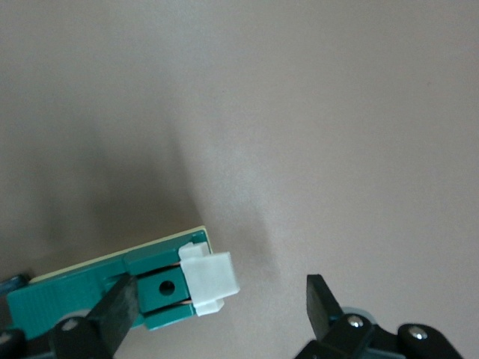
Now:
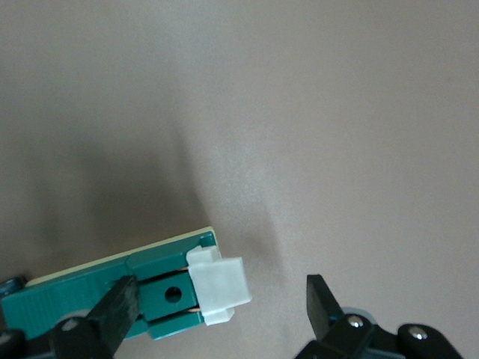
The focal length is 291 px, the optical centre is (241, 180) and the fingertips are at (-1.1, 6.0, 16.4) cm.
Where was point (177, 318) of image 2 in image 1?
[171, 310]
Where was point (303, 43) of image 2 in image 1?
[289, 52]
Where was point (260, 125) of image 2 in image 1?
[249, 129]
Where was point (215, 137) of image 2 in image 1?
[206, 141]
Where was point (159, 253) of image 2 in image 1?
[154, 250]
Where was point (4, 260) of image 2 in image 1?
[8, 259]
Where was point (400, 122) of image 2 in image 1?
[383, 125]
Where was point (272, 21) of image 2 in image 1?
[259, 31]
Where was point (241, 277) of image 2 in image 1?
[229, 270]
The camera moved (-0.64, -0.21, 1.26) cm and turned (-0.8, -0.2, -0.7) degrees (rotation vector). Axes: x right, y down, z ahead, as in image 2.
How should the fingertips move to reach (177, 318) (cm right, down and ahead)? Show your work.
Same point in image 1: (171, 310)
Lens distortion: small
Without the rotation = (171, 310) rotated by (0.8, 0.2, 0.7) degrees = (171, 304)
Disparity in y = 304 - 318 = -14 px
Pixels from centre = 304 - 180 = 124 px
Depth = (focal length * move down - pixels from centre * move ahead) / disparity = (291 * (-0.21) - 124 * 1.26) / (-14) = (-61.11 - 156.24) / (-14) = -217.35 / (-14) = 15.5 cm
Right of the camera = (x - centre x) * depth / focal length = (177 - 241) * 15.5 / 291 = -3.4 cm
Down from the camera = (y - centre y) * depth / focal length = (318 - 180) * 15.5 / 291 = 7.4 cm
From the fingertips = (right, down, depth) - fingertips = (-3.4, 7.4, 15.5) - (-1.1, 6.0, 16.4) = (-2.3, 1.4, -0.9) cm
Between the fingers? maybe
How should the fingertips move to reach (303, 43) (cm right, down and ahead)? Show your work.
Same point in image 1: (289, 52)
Lens distortion: small
Without the rotation = (289, 52) rotated by (0.8, 0.2, 0.7) degrees = (292, 48)
Disparity in x = 292 - 303 = -11 px
Pixels from centre = 292 - 241 = 51 px
Depth = (focal length * move right - pixels from centre * move ahead) / disparity = (291 * (-0.64) - 51 * 1.26) / (-11) = (-186.24 - 64.26) / (-11) = -250.5 / (-11) = 22.8 cm
Right of the camera = (x - centre x) * depth / focal length = (303 - 241) * 22.8 / 291 = 4.9 cm
Down from the camera = (y - centre y) * depth / focal length = (43 - 180) * 22.8 / 291 = -10.7 cm
From the fingertips = (right, down, depth) - fingertips = (4.9, -10.7, 22.8) - (-1.1, 6.0, 16.4) = (6.0, -16.7, 6.4) cm
Between the fingers? no
